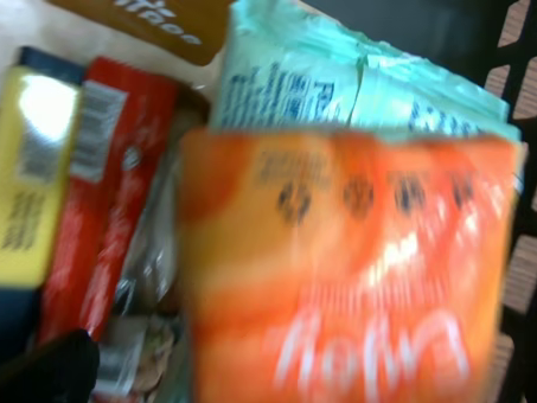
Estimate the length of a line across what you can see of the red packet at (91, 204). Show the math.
True span ≈ 2.6 cm
Opposite edges: (66, 199), (138, 213)
Apparent span = sqrt((138 - 66)^2 + (213 - 199)^2) = 73 px
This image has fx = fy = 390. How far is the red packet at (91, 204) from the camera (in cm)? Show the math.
Depth = focal length * true span / apparent span = 390 * 2.6 / 73 = 13.9 cm
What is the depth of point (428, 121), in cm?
7.8
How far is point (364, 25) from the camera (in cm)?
18.7
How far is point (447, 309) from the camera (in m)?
0.067
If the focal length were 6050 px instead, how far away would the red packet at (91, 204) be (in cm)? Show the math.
Depth = focal length * true span / apparent span = 6050 * 2.6 / 73 = 215.5 cm
